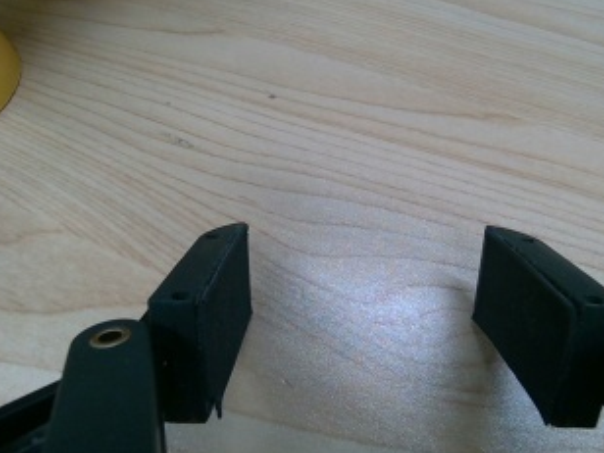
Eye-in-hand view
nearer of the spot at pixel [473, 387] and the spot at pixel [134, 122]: the spot at pixel [473, 387]
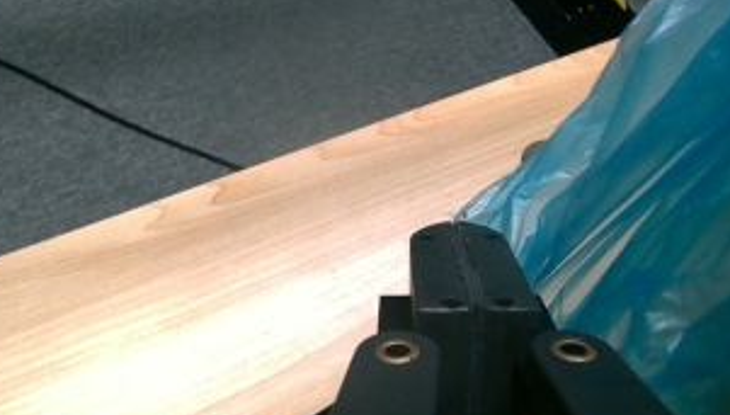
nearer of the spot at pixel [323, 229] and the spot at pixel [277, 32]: the spot at pixel [323, 229]
